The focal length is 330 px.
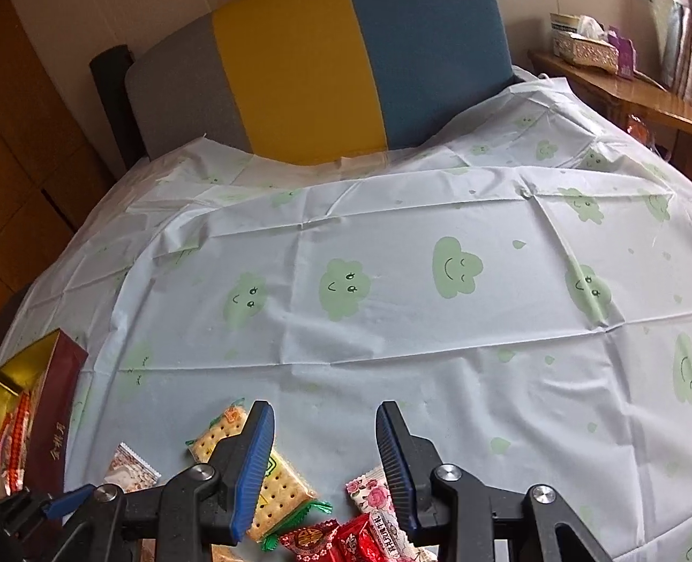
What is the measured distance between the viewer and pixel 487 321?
0.768ft

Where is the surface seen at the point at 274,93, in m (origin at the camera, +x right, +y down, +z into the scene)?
(-0.181, -0.514, 0.776)

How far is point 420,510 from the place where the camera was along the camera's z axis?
0.205ft

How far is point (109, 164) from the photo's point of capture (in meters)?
1.21

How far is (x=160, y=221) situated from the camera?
484 millimetres

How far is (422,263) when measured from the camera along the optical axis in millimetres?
286

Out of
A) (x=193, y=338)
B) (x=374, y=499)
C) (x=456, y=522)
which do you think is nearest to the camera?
(x=456, y=522)

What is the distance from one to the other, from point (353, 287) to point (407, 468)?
0.702 feet

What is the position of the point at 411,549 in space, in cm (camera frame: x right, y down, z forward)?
(3.8, 14.0, 12.9)

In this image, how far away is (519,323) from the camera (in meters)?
0.23

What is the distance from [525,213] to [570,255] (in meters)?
0.07

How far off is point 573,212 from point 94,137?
1724 mm

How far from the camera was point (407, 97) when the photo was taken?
2.453 ft

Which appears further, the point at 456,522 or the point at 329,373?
the point at 329,373

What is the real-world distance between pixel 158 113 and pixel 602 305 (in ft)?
3.73

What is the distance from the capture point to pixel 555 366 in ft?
0.64

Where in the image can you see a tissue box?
(580, 42)

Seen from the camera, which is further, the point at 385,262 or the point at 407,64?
the point at 407,64
